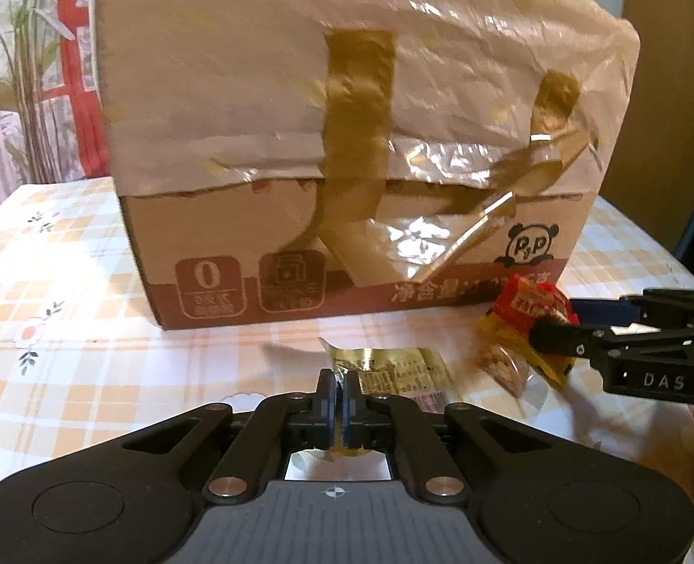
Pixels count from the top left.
Prompt: closer one? point (x=201, y=428) / point (x=408, y=48)
Use a full sentence.
Response: Point (x=201, y=428) and point (x=408, y=48) differ in depth, and the closer of them is point (x=201, y=428).

Prompt: Quick check: how far is point (x=245, y=3) from point (x=394, y=157)? Use a full sentence.
Response: Measured in 3D, the distance from point (x=245, y=3) to point (x=394, y=157) is 0.093 m.

Prompt: Taking depth into account, what's the distance between point (x=201, y=428) and point (x=408, y=48)? Use a full sentence.
Response: The straight-line distance between point (x=201, y=428) and point (x=408, y=48) is 0.154 m.

Prompt: For point (x=245, y=3) and point (x=78, y=298), whose distance to the camera is larger? Use a full sentence.
Response: Of point (x=245, y=3) and point (x=78, y=298), the one with the larger depth is point (x=78, y=298).

